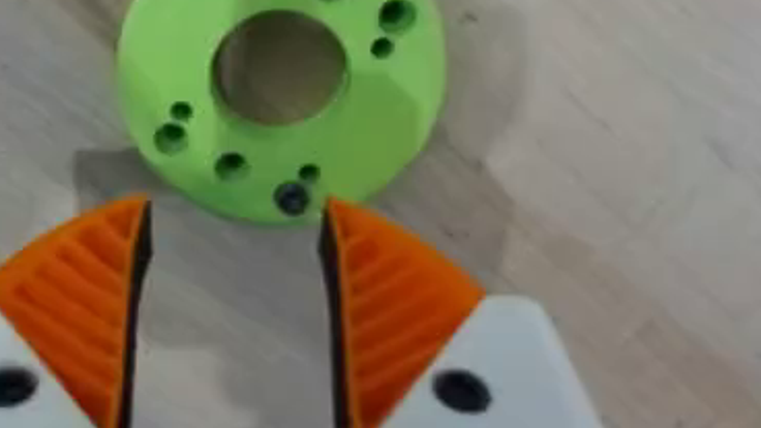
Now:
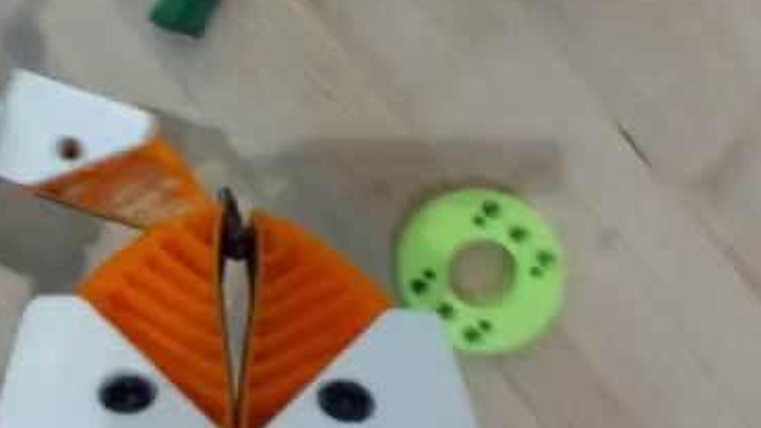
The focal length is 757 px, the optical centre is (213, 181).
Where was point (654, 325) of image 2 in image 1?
[622, 88]
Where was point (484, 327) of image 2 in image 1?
[309, 175]
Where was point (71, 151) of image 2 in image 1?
out of view
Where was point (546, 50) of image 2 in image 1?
out of view
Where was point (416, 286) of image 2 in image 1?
[172, 126]
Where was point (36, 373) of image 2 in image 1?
on the gripper
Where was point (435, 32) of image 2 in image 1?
out of view
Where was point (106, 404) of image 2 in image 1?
on the gripper
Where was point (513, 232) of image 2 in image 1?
out of view
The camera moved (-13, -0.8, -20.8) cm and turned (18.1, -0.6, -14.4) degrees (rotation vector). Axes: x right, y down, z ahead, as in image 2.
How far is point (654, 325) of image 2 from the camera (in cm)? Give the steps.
Same point in image 1: (622, 88)
Lens distortion: small
Without the rotation = (622, 88) rotated by (-18.1, 0.6, 14.4) degrees = (626, 438)
Shift in y = 438 - 325 = 113 px
Pixels from centre = 438 - 181 = 257 px
Depth = (focal length * move down - pixels from centre * move ahead) / shift = (757 * (-0.8) - 257 * (-20.8)) / 113 = (-605.6 - (-5345.6)) / 113 = 4740 / 113 = 41.9 cm
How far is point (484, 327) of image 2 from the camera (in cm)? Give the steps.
Same point in image 1: (309, 175)
Lens distortion: small
Without the rotation = (309, 175) rotated by (-18.1, 0.6, 14.4) degrees = (290, 447)
Shift in x = 290 - 484 = -194 px
Pixels from centre = 290 - 213 = 77 px
Depth = (focal length * move right - pixels from centre * move ahead) / shift = (757 * (-13) - 77 * (-20.8)) / (-194) = (-9841 - (-1601.6)) / (-194) = -8239.4 / (-194) = 42.5 cm
